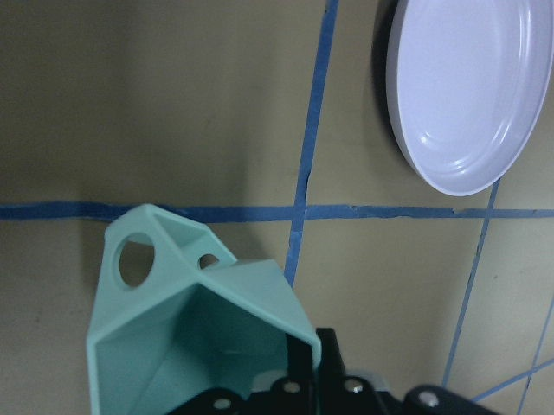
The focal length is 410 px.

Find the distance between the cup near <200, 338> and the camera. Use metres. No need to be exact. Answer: 0.21
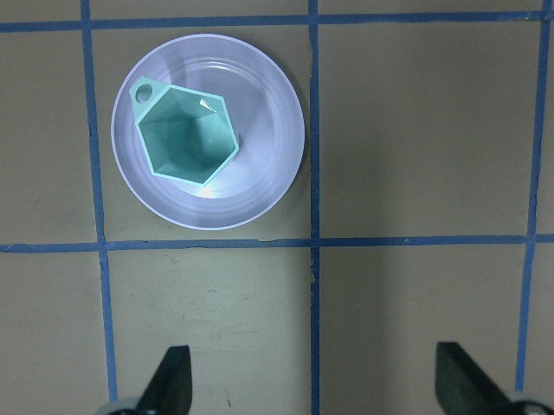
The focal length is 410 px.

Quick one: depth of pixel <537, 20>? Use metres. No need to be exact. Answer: 0.42
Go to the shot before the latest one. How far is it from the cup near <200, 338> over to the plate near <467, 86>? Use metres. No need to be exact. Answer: 0.28
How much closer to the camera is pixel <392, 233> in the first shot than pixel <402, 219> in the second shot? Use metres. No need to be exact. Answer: 0.12
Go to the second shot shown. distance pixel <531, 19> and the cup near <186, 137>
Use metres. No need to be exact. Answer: 0.39
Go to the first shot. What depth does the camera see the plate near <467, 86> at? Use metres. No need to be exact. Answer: 0.33
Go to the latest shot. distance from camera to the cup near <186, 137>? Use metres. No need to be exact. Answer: 0.44
